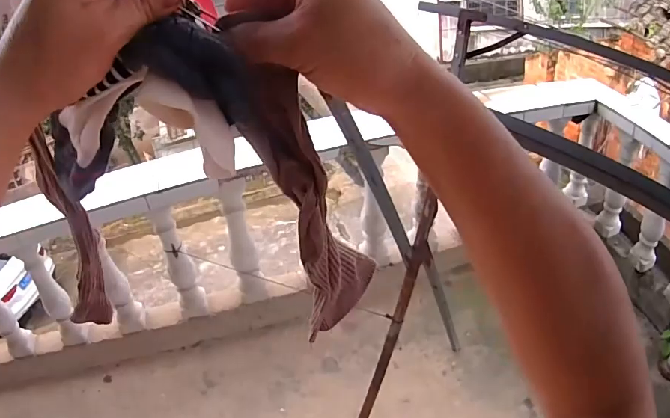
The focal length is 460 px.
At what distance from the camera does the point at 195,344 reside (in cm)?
177.4

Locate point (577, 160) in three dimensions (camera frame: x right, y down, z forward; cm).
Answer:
(27.8, -5.9, 47.0)

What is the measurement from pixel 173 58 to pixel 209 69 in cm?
1.9

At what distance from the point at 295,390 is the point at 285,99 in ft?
5.031

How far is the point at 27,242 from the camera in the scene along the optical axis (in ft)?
4.591

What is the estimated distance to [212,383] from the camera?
65.37 inches

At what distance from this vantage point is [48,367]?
4.989ft

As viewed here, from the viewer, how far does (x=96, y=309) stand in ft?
1.190

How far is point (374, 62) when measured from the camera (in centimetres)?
22.2

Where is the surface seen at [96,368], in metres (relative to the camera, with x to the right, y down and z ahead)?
(-0.962, 0.656, 1.626)

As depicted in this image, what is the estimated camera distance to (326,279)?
344 mm

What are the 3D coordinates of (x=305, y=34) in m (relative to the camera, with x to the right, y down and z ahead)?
(-0.012, -0.088, 0.221)

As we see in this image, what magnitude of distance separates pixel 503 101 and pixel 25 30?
180.6 centimetres

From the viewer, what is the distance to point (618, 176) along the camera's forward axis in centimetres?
43.6

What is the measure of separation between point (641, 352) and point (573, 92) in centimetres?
194.0

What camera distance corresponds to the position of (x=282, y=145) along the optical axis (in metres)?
0.285
